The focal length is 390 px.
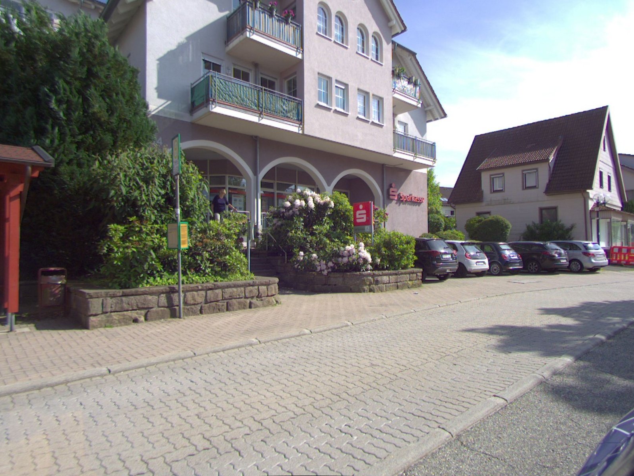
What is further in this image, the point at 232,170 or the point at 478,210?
the point at 478,210

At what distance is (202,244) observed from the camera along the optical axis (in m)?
8.36

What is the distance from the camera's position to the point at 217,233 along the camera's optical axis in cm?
883

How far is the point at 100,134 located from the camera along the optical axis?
8.71 m

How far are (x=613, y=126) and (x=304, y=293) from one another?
30.4 m

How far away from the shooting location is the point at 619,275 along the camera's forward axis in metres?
17.7

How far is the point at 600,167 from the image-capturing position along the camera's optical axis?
27107 mm

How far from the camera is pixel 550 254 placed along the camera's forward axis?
18008 millimetres

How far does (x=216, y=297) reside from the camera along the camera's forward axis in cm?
764

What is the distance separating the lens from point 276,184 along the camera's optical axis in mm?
18813

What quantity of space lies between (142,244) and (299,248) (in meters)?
5.34

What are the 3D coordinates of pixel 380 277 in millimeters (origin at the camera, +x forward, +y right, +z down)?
(11208, 1809, 1066)

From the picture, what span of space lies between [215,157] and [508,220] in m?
18.0

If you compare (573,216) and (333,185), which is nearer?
(333,185)

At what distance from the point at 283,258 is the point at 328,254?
1.86 meters

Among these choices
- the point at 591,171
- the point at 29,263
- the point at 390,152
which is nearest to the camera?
the point at 29,263

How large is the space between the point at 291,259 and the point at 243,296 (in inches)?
130

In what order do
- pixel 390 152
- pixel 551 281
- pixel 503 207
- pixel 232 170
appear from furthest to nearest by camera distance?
pixel 503 207
pixel 390 152
pixel 232 170
pixel 551 281

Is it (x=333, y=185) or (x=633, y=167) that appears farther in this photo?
(x=633, y=167)

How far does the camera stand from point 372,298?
10076 mm

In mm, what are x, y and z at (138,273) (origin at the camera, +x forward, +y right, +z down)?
(7180, -3282, 623)

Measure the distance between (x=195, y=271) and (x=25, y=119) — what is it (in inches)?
180

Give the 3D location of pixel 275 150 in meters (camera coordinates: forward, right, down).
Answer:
(16.06, -1.70, -3.45)
